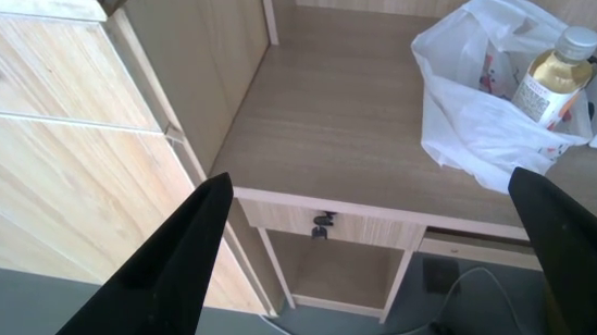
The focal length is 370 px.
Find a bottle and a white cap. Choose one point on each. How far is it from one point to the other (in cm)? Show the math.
Bottle: at (559, 73), depth ~ 41.2 cm
White cap: at (579, 40), depth ~ 38.8 cm
Difference in the image plane ~ 2.8 cm
Depth difference = 41.2 - 38.8 = 2.4 cm
Total distance = sqrt(difference in the image plane**2 + depth difference**2) = sqrt(2.8**2 + 2.4**2) = 3.7 cm
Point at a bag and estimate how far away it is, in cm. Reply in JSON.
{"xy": [477, 50], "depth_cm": 59.2}
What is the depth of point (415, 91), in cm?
59.5
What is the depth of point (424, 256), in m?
1.170
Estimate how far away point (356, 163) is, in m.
0.511
